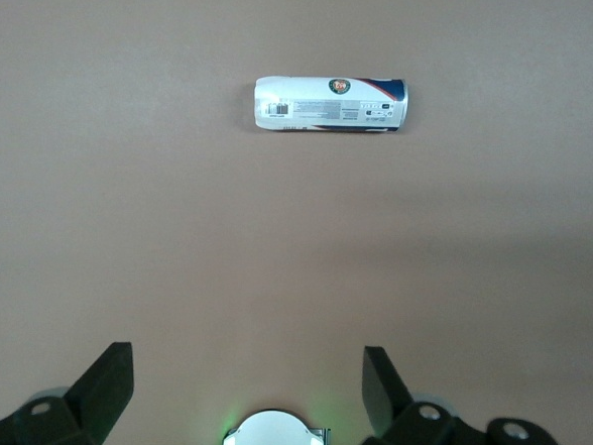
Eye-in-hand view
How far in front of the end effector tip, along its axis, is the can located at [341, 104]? 391 millimeters
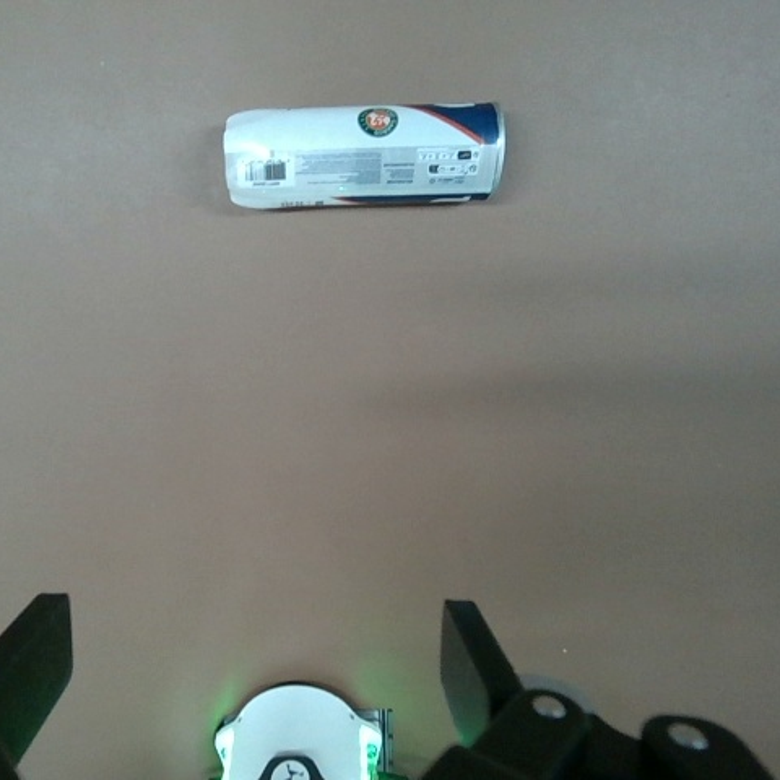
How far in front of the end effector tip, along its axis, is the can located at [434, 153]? 324 millimeters
